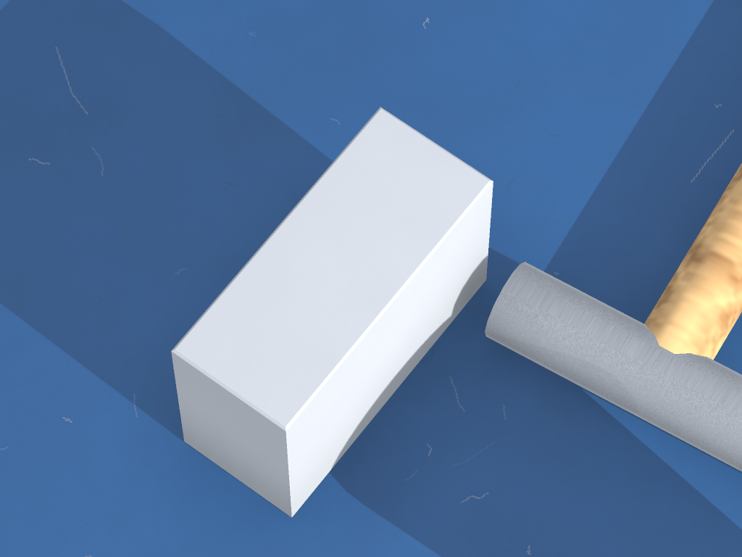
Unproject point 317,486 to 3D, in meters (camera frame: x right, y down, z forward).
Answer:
(-0.017, 0.066, 0.978)

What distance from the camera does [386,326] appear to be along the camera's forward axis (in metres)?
0.940

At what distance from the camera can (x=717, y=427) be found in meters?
0.964

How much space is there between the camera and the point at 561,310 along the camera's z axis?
0.977 metres

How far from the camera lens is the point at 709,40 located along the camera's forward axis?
41.35 inches

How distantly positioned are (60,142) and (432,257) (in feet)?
0.524

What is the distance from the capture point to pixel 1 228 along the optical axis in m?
1.020

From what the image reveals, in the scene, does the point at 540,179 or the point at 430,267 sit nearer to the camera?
the point at 430,267

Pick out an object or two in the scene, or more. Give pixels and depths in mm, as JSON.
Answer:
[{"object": "box", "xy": [334, 311], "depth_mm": 928}]

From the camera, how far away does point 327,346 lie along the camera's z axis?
0.923m

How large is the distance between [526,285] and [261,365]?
0.105 metres

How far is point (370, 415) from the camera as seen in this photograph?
985 mm

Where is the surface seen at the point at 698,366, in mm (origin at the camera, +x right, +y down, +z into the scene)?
(102, 28, 970)

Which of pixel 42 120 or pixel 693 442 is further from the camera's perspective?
pixel 42 120

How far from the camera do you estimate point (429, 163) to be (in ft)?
3.116

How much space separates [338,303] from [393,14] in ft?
0.525

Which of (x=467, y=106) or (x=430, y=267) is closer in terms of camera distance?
(x=430, y=267)

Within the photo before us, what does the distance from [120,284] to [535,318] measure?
138mm
